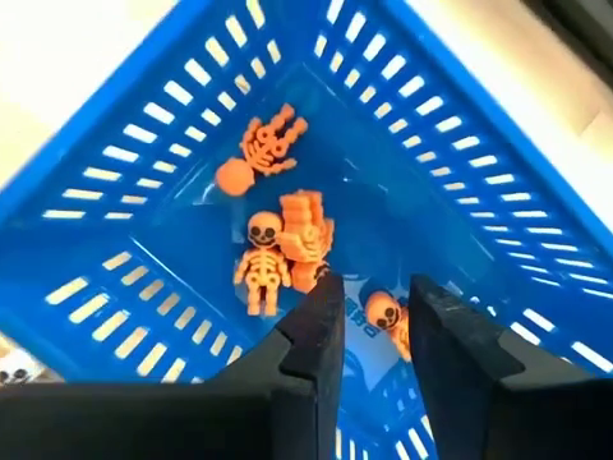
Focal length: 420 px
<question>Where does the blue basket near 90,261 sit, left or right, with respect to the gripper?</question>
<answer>Left, judging by the image.</answer>
